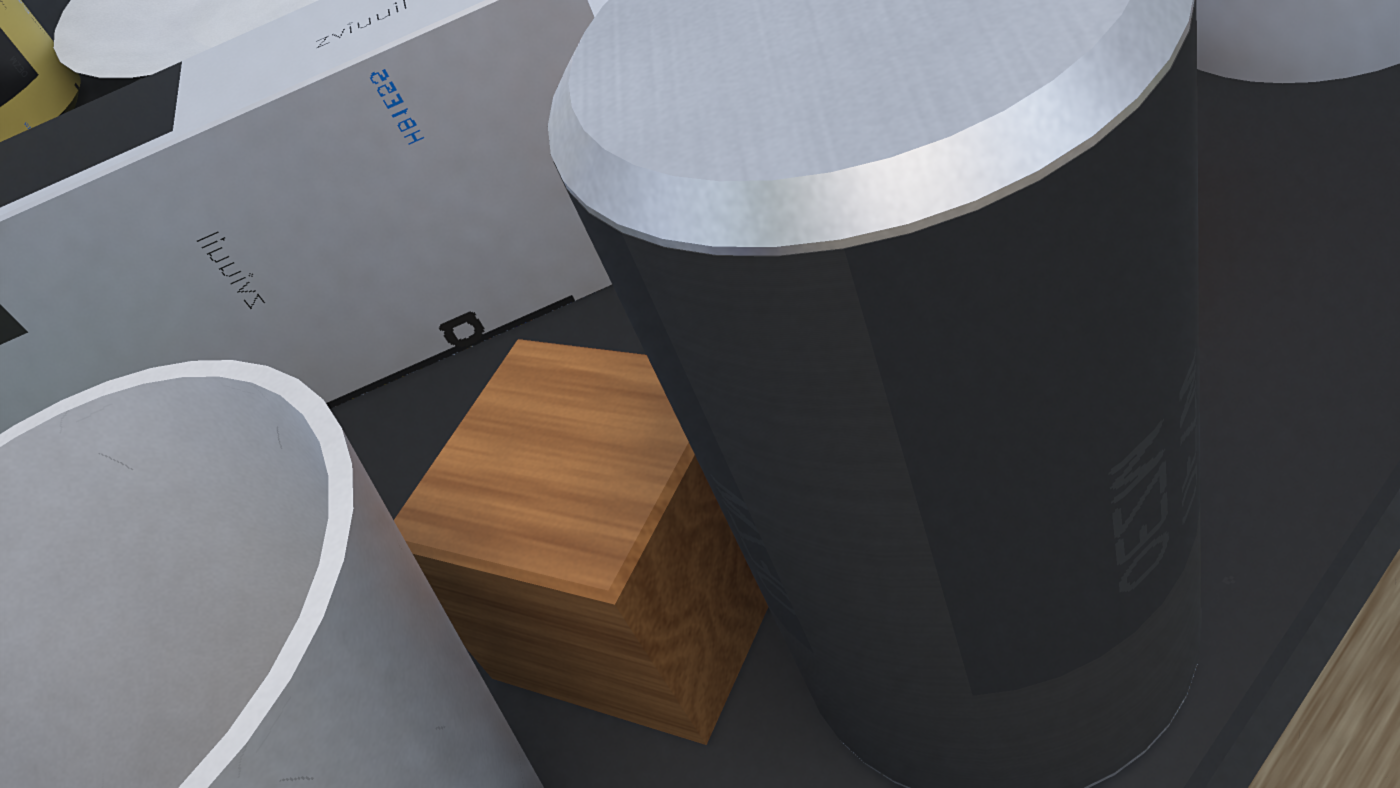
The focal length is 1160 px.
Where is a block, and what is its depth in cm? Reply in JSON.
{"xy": [586, 543], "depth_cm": 17.8}
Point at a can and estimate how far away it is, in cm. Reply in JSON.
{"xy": [926, 347], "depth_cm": 10.6}
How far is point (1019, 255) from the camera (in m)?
0.101
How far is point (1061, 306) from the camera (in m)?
0.107
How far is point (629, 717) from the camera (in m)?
0.207
